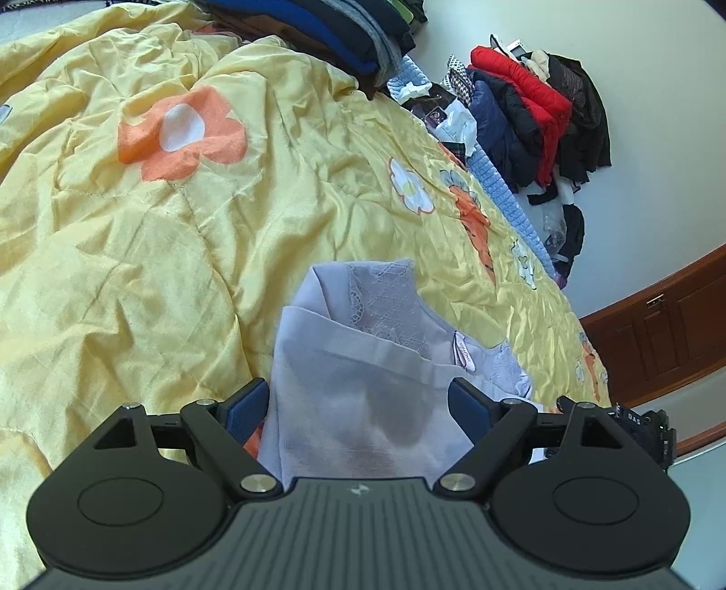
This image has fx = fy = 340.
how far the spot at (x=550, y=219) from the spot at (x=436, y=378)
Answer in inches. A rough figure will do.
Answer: 62 inches
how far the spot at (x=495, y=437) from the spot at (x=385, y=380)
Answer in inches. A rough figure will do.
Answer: 5 inches
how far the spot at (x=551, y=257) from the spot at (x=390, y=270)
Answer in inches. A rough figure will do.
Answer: 68 inches
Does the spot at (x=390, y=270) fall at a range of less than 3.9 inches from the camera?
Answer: no
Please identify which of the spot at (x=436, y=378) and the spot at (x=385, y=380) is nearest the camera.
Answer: the spot at (x=385, y=380)
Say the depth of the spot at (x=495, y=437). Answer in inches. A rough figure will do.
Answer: 3 inches
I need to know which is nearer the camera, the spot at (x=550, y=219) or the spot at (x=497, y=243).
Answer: the spot at (x=497, y=243)
